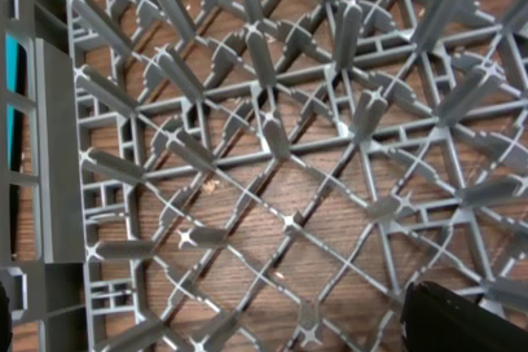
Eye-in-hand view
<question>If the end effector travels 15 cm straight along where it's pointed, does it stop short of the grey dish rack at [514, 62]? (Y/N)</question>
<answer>Y</answer>
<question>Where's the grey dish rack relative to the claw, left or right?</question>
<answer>right</answer>
